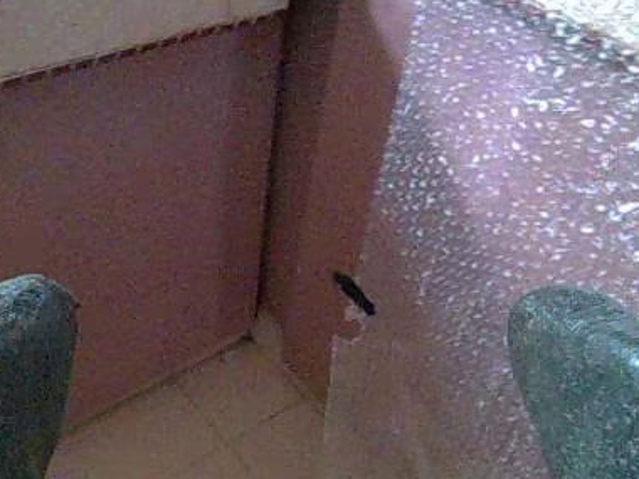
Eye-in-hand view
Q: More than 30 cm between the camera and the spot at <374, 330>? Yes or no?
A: yes
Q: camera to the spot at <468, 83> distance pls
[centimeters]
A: 45.4
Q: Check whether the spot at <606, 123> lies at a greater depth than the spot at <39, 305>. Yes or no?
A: yes
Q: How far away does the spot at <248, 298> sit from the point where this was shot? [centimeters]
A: 95.3
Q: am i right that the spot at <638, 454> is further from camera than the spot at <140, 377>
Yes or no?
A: no
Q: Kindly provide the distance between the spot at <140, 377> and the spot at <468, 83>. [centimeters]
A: 63.1
